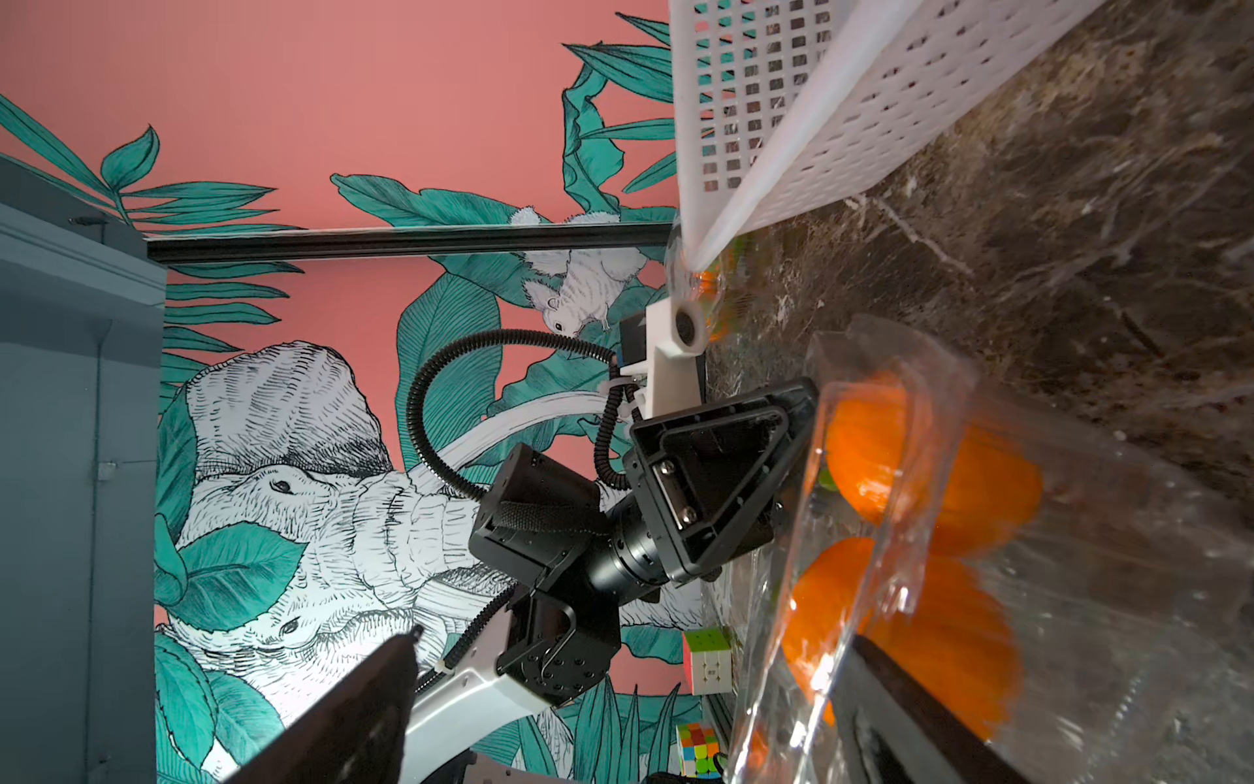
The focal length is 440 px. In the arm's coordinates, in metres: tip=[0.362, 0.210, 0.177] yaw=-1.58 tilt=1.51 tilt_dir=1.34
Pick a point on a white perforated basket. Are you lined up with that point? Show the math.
White perforated basket: pixel (816, 88)
Where the gripper would land if lowered vertically: right of the picture
Error right in the picture ≈ -0.045 m
Error up in the picture ≈ 0.119 m
Picture right, in the arm's axes = (cos(yaw), sin(yaw)) = (cos(-1.58), sin(-1.58)) = (-0.009, -1.000)
Picture up, in the arm's axes = (-sin(yaw), cos(yaw)) = (1.000, -0.009)
Move = error right × picture right + error up × picture up = -0.045 × (-0.009, -1.000) + 0.119 × (1.000, -0.009) = (0.119, 0.044) m
New position = tip + move = (0.362, 0.210) + (0.119, 0.044) = (0.481, 0.254) m
Distance to move = √(0.119² + 0.044²) = 0.127 m
Lined up (within 0.02 m)? 0.127 ≥ 0.02, so no
